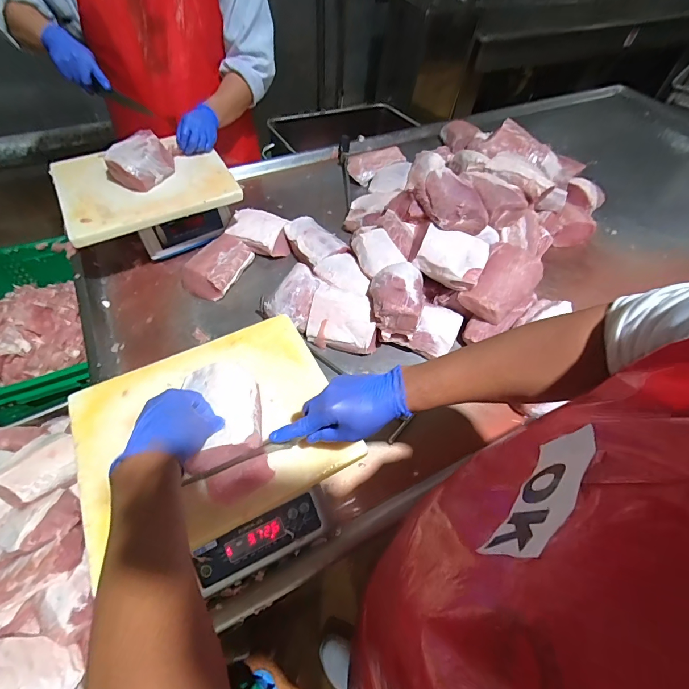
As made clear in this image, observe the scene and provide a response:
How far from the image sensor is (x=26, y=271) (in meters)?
1.103

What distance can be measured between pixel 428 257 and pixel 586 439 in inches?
24.73

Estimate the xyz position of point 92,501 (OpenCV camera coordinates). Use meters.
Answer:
(-0.333, 0.207, 0.492)

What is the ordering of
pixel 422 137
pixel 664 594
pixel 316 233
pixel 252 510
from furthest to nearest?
pixel 422 137 > pixel 316 233 > pixel 252 510 > pixel 664 594

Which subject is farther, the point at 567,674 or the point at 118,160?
the point at 118,160

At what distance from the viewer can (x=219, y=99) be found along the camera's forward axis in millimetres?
1000

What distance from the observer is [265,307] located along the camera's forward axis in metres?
0.829

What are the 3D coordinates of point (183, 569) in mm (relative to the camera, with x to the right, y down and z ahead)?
(-118, 165, 273)

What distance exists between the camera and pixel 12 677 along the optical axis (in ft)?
1.843

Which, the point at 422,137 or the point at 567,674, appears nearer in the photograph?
the point at 567,674

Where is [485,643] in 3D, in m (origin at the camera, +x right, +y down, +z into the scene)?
(0.063, 0.134, 0.167)

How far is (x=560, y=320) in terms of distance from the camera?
40.9cm

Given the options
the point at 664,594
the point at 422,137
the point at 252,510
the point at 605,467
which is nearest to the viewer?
the point at 664,594

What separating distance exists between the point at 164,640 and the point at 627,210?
4.909ft

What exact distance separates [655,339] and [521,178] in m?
0.740

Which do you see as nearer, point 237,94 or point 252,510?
point 252,510

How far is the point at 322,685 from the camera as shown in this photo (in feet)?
3.684

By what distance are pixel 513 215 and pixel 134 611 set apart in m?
0.944

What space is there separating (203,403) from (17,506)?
1.642 feet

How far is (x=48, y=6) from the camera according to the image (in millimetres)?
894

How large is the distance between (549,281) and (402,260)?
1.338 feet

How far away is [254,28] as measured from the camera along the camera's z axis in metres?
0.968

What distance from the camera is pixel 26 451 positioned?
725 mm
